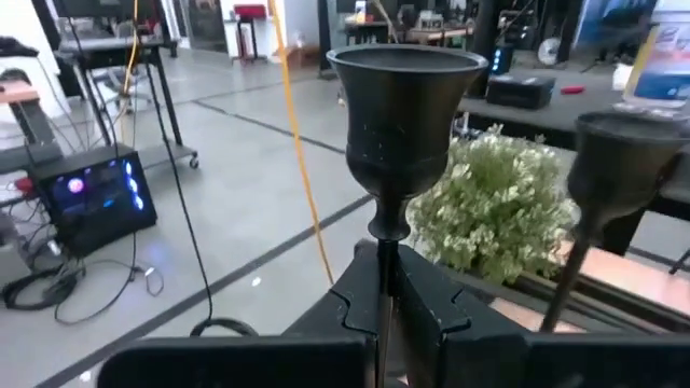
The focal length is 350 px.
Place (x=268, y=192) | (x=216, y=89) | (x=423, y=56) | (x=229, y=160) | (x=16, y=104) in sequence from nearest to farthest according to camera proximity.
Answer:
(x=423, y=56), (x=16, y=104), (x=268, y=192), (x=229, y=160), (x=216, y=89)

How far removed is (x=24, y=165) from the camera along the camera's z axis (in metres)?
1.76

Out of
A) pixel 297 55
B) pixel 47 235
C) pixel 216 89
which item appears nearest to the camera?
pixel 47 235

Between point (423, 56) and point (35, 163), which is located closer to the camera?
point (423, 56)

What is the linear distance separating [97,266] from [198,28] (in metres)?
5.72

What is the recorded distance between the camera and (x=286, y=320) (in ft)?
4.93

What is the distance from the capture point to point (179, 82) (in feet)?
17.11

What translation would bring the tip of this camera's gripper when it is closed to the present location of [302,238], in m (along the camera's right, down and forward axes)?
(-0.273, 0.219, 1.908)

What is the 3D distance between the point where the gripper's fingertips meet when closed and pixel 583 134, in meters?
0.08

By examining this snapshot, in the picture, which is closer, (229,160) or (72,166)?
(72,166)

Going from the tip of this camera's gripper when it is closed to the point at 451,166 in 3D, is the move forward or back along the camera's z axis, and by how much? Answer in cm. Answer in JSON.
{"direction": "forward", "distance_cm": 27.4}

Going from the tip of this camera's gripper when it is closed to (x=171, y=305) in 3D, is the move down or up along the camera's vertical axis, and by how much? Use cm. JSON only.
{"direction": "down", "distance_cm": 47.8}

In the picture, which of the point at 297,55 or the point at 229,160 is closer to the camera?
the point at 229,160

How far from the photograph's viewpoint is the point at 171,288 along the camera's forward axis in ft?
5.55

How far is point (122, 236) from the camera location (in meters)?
2.07

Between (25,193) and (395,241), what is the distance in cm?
245.4

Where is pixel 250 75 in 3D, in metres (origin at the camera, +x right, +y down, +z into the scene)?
(-1.589, -1.986, 5.687)

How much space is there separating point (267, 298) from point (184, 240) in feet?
2.42

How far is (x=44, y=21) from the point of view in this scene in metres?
3.12

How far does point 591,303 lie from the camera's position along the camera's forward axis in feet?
1.42

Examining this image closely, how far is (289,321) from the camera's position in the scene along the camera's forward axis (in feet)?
4.91

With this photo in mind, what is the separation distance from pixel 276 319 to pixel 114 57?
211.3 centimetres

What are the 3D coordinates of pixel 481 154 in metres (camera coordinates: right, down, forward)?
(0.141, -0.045, 0.368)

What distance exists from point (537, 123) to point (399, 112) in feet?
2.36

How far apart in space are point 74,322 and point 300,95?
12.952ft

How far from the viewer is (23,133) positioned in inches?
73.85

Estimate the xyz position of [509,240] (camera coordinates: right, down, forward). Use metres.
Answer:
(0.157, 0.042, 0.337)
